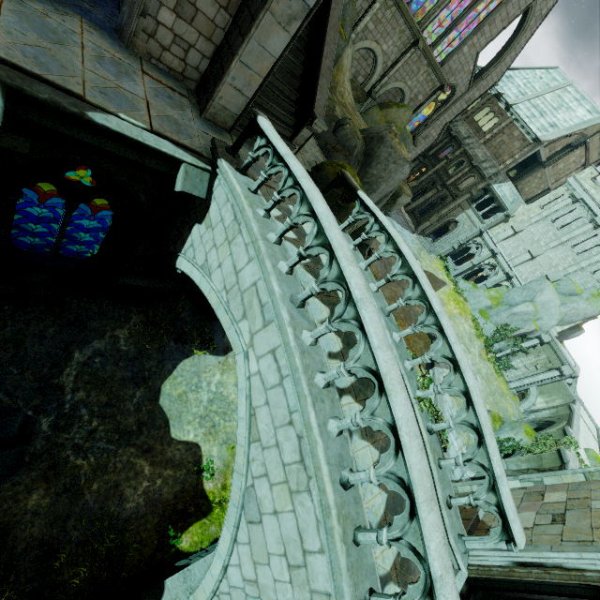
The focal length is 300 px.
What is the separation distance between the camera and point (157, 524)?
25.5 feet

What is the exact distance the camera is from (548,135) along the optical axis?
3145 cm

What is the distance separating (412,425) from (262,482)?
2.78 meters

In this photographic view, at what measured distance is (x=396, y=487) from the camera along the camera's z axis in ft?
11.9

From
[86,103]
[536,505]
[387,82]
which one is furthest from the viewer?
[387,82]

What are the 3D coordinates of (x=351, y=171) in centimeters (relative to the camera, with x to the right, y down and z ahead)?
(181, -458, 1065)

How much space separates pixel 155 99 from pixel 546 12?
114 feet

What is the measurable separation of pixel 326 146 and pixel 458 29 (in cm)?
2575

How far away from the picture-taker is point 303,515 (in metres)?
4.27

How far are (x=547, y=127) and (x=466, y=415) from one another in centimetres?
4059

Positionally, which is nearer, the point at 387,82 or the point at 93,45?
the point at 93,45

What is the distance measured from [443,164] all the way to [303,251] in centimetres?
3987

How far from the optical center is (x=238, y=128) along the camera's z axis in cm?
784

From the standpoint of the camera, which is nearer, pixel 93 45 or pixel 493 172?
pixel 93 45

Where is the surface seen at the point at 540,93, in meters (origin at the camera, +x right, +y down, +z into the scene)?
(26.85, -23.08, 33.50)

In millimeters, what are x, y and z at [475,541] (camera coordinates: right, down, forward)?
(3282, 4508, 5602)

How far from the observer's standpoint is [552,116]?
1273 inches

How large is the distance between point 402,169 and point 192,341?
11.3m

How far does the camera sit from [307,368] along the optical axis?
4.46 meters

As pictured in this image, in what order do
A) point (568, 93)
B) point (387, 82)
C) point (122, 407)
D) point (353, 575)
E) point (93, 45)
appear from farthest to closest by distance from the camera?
1. point (568, 93)
2. point (387, 82)
3. point (122, 407)
4. point (93, 45)
5. point (353, 575)

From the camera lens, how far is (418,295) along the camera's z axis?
6723 millimetres

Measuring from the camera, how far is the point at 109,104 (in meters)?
5.35

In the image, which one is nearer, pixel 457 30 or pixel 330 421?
pixel 330 421
